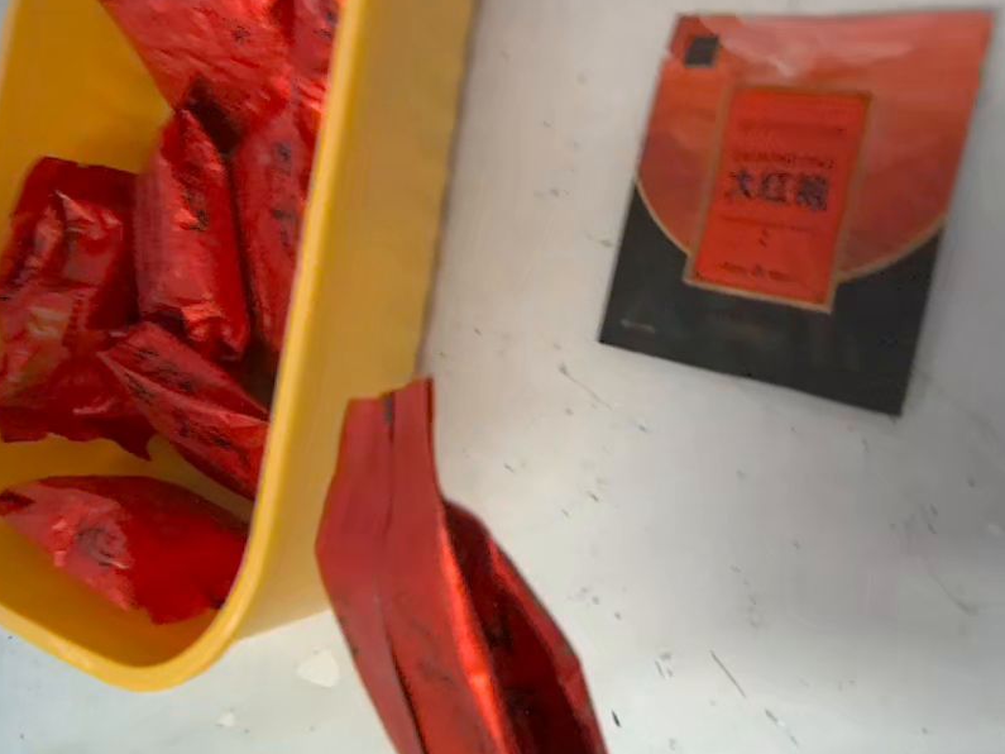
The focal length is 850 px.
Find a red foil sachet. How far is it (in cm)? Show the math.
Pixel: (192, 290)
Edges: (167, 124), (200, 351)
Apparent size = sqrt((200 - 167)^2 + (351 - 124)^2) = 229 px
True size ≈ 6.7 cm
Distance from the camera = focal length * true size / apparent size = 850 * 6.7 / 229 = 24.9 cm
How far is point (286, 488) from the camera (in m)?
0.204
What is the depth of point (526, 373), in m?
0.247
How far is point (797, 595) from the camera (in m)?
0.201
